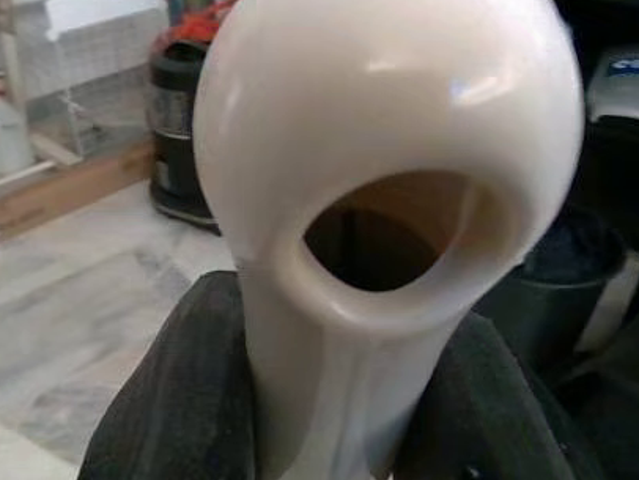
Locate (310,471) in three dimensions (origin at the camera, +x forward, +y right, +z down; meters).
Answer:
(0.077, -0.001, 0.028)

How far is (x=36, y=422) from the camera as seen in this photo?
99.9 cm

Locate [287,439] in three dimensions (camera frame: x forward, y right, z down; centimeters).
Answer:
(7.4, -0.4, 2.3)

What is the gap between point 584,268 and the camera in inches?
39.91

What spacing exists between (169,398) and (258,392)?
0.037ft

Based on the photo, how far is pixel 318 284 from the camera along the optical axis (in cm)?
5.9

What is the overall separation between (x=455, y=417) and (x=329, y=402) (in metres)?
0.014

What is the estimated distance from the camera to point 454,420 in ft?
0.227

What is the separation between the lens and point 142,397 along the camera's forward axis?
0.213 ft

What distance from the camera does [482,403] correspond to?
6.9 centimetres

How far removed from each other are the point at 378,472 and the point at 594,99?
1.066m

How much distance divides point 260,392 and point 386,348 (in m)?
0.018

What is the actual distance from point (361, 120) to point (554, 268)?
40.17 inches

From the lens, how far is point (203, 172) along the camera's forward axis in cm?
5.9

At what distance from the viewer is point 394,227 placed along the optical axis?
6.2 centimetres

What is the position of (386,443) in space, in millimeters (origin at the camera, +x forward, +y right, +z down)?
(75, 8, 24)

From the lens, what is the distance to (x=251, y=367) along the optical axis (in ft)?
0.233
